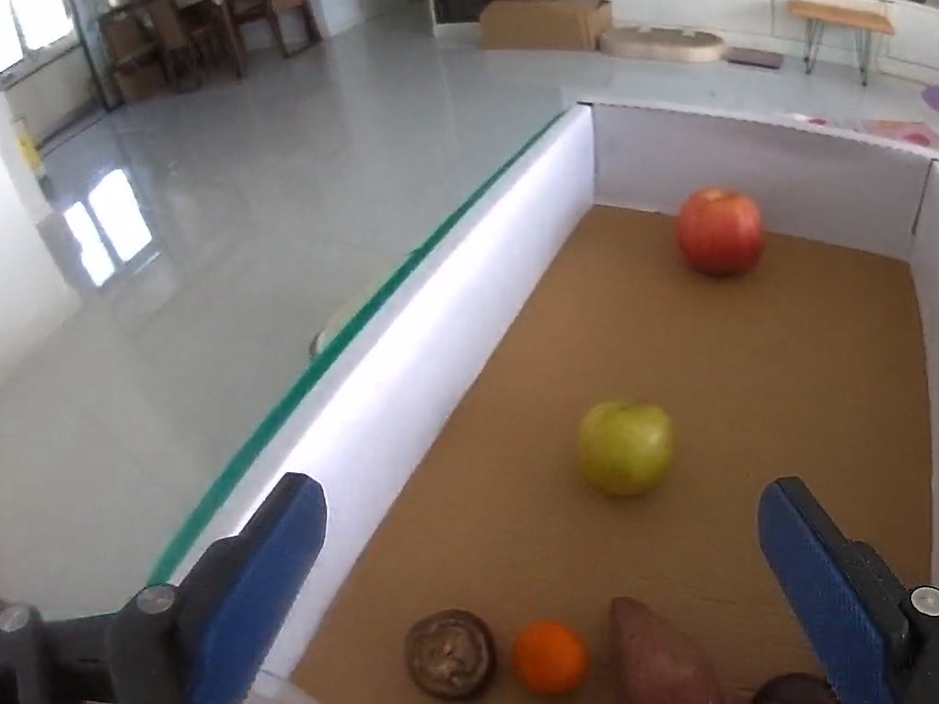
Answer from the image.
Operator: Estimate depth: the red apple at (718, 231). Round it.
Robot: 15 in.
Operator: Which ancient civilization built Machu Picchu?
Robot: Machu Picchu was built by the Inca.
Operator: Looking at the yellow-green apple at (626, 447), how wide is it? Round it.
Robot: 2 in.
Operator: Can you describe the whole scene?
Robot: A gripper with blue-padded fingers reaches over a white-walled box with a brown bottom, which holds a red apple, a yellow-green apple, a small orange item, a round brown item and a purplish-pink tapered item, with part of a dark item at the bottom edge. Around the box is a shiny grey floor, with wooden furniture and a bench farther back in the room.
Operator: How much is the distance from the yellow-green apple at (626, 447) to the red apple at (718, 231)? Round it.
Robot: 7 in.
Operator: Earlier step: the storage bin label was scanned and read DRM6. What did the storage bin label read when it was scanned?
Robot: The storage bin label read DRM6.
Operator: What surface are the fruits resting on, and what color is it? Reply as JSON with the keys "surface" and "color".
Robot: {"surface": "cardboard-like bottom of a shallow box", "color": "brown"}
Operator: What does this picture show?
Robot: It shows a gripper's two blue-padded fingers over a shallow white-walled box holding a few fruits and other produce.
